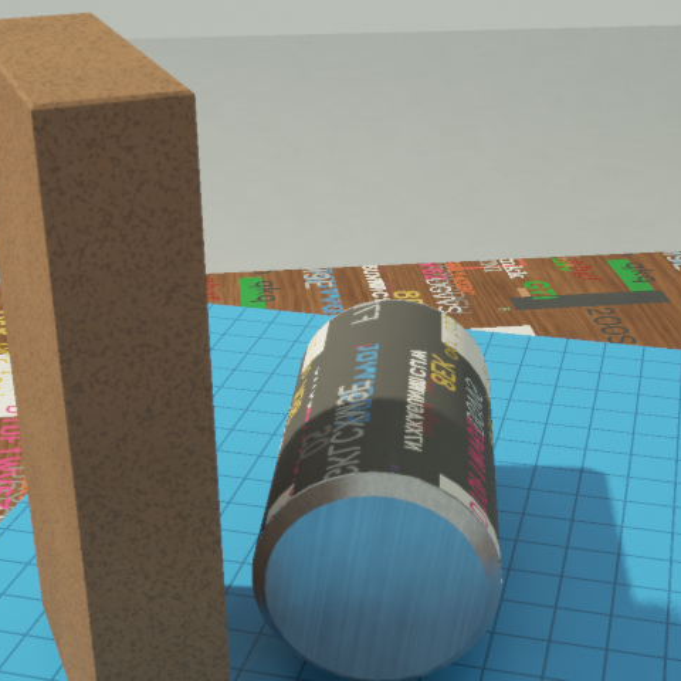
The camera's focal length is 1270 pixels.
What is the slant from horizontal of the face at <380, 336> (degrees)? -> 6
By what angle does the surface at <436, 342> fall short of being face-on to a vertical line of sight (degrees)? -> 25
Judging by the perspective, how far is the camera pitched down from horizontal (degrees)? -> 25
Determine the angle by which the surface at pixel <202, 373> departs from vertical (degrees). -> 0
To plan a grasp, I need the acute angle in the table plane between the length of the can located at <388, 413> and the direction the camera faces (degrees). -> 5
